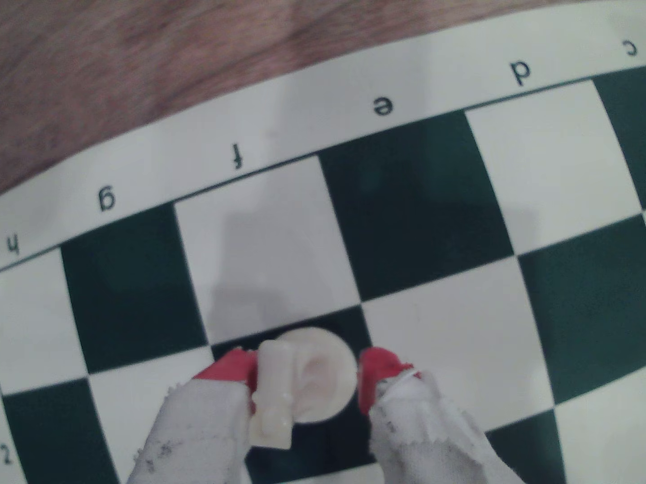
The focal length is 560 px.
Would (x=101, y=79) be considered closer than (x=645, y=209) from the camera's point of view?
No

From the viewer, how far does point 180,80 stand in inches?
5.49

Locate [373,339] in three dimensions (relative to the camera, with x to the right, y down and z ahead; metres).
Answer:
(0.012, 0.022, 0.123)

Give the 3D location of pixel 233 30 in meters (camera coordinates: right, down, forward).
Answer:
(-0.024, -0.058, 0.139)

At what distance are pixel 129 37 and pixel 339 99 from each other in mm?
67

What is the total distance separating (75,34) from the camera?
0.15 meters

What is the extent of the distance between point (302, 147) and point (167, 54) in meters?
0.05

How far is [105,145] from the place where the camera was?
0.14m

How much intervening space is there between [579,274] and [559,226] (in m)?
0.01

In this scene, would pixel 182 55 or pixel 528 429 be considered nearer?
pixel 528 429

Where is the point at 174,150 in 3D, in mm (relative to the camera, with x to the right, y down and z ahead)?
(-38, -24, 137)

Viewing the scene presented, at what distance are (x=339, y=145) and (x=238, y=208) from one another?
0.03 metres

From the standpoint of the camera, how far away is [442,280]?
0.402 feet

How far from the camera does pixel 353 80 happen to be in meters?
0.13

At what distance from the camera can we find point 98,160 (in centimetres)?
14.0

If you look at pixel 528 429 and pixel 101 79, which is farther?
pixel 101 79

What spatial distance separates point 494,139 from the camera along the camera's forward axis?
12.5 centimetres

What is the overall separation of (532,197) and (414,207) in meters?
0.03

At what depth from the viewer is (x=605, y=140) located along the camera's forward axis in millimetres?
120

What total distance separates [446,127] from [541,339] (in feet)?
0.18

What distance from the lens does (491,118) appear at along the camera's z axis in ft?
0.41
